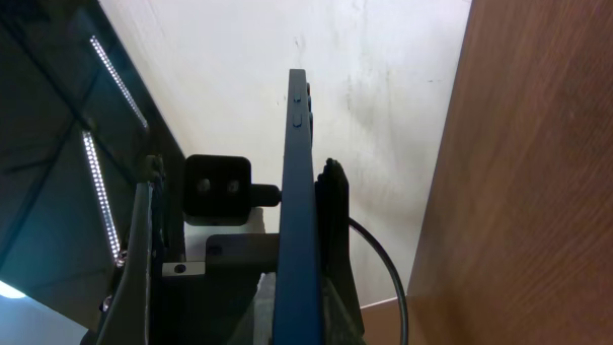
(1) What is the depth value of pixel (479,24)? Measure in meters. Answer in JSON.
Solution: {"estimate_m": 0.370}
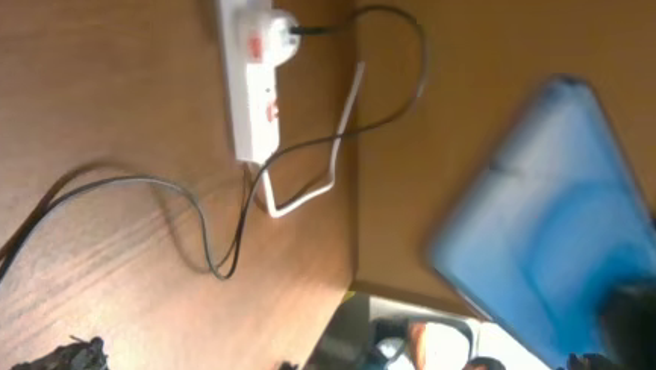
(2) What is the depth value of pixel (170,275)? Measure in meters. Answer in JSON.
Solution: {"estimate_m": 0.440}
